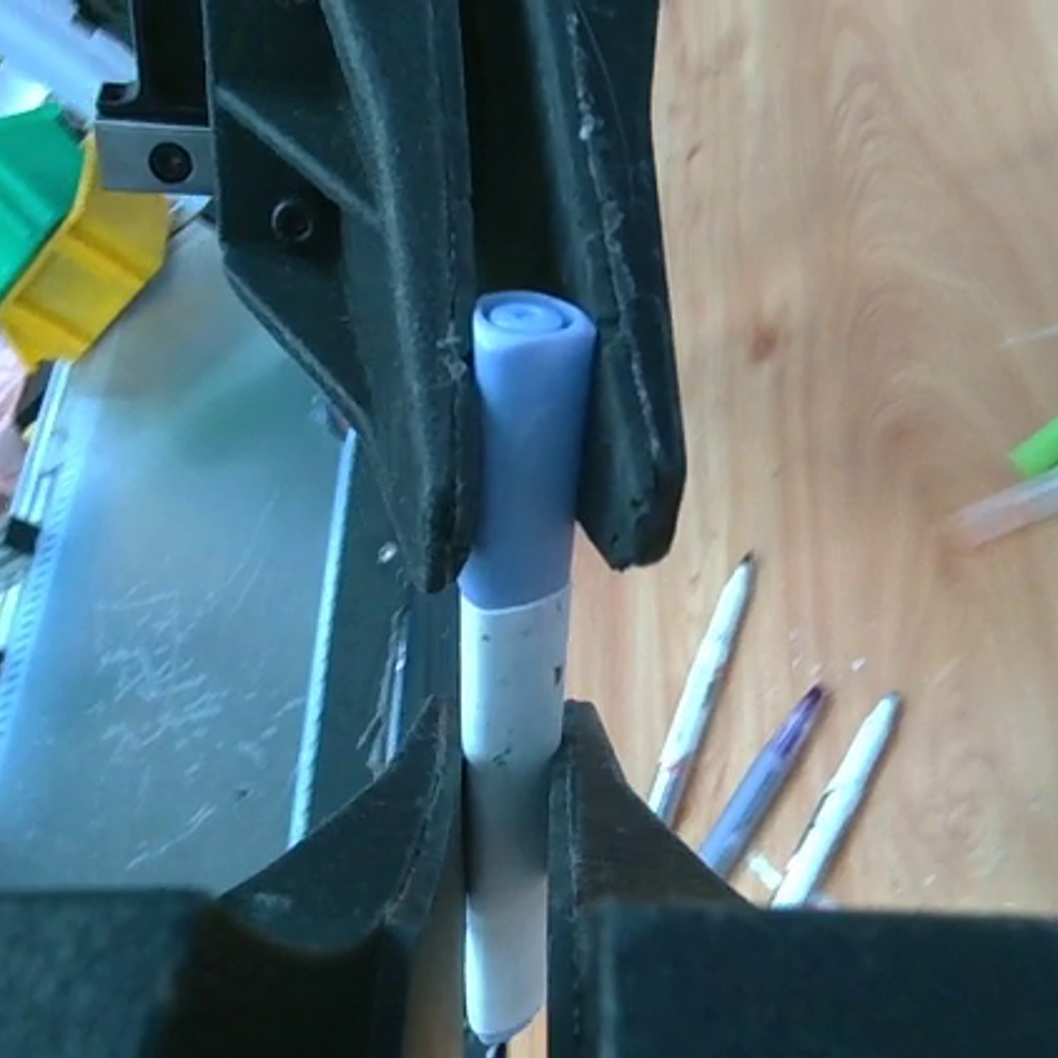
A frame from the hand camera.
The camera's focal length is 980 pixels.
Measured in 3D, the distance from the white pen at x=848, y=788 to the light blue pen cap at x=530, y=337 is 0.239 m.
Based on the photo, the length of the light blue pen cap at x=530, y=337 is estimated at 0.031 m.
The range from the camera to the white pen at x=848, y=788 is 0.293 m.
